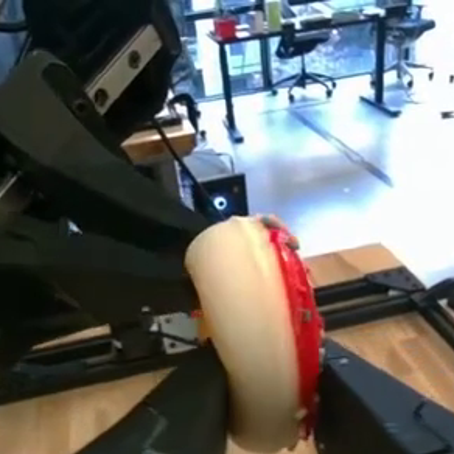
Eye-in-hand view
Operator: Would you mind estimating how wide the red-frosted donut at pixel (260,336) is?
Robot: 0.021 m
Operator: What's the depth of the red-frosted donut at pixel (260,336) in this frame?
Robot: 0.090 m
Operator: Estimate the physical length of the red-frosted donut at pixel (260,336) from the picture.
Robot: 0.046 m
